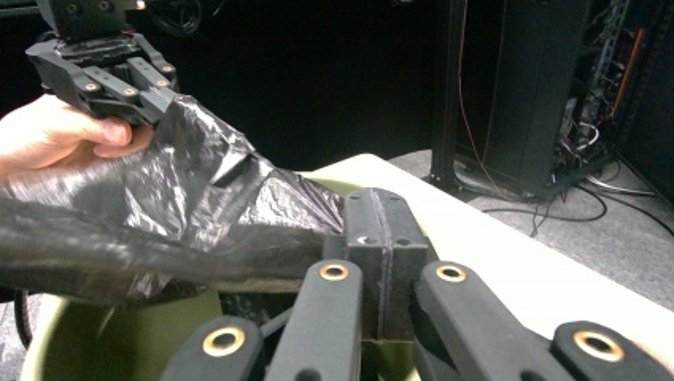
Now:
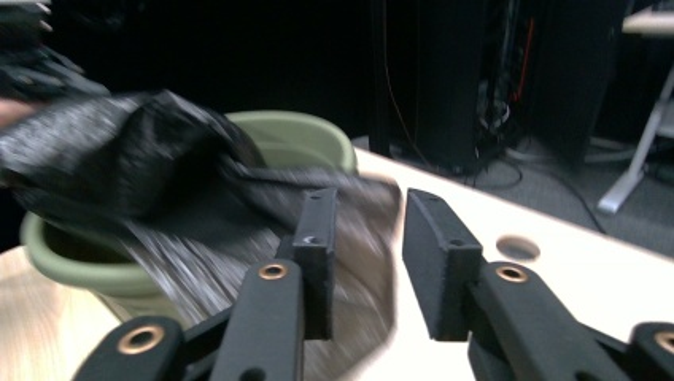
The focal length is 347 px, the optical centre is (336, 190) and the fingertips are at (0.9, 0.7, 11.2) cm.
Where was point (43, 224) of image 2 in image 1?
[60, 321]
